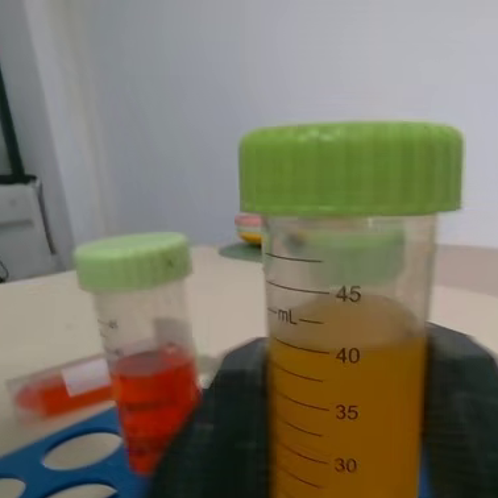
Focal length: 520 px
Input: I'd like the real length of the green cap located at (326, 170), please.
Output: 33 millimeters.
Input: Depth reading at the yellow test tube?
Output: 70 millimeters.
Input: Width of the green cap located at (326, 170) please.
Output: 12 millimeters.
